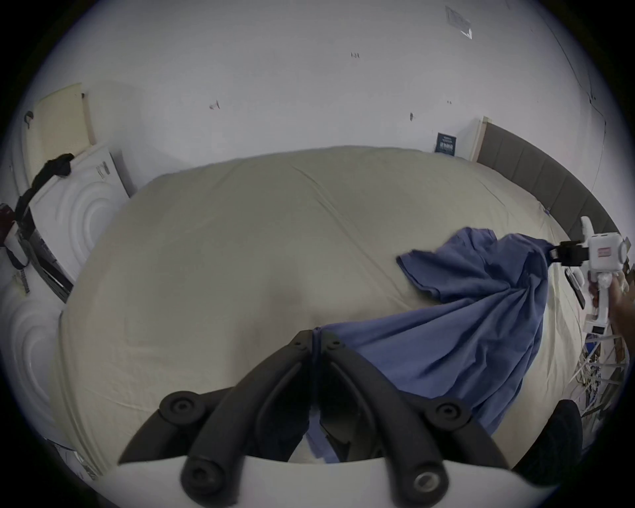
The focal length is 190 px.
Would you say pixel column 222, row 241 or pixel column 476, row 301 is farther from the camera?
Options: pixel column 476, row 301 | pixel column 222, row 241
pixel column 222, row 241
Who's farther from the camera here, pixel column 397, row 100 or pixel column 277, row 347?
Options: pixel column 397, row 100 | pixel column 277, row 347
pixel column 397, row 100
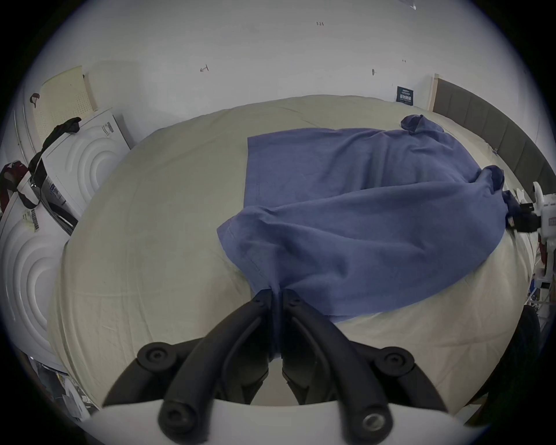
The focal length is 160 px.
Would you say pixel column 172, row 295 or pixel column 237, row 88 is farther from the camera?
Options: pixel column 237, row 88 | pixel column 172, row 295
pixel column 237, row 88
Who's farther from the camera here, pixel column 317, row 118 or pixel column 177, row 134?
Options: pixel column 317, row 118 | pixel column 177, row 134
pixel column 177, row 134
